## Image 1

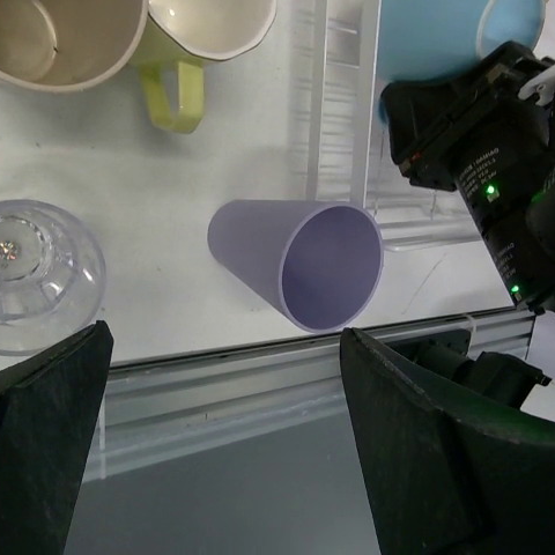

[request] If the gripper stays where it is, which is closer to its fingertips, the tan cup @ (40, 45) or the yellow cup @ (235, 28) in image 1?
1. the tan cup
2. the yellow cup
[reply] 2. the yellow cup
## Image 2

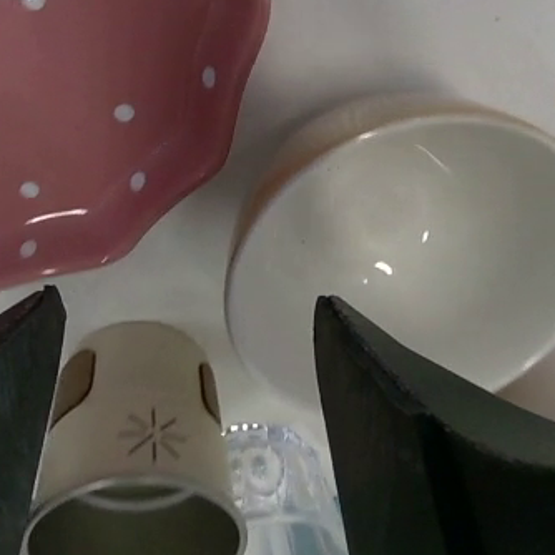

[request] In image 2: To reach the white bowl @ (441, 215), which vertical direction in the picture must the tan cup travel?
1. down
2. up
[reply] 2. up
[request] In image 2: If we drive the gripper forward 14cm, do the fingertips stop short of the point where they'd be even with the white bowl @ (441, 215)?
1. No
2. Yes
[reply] 1. No
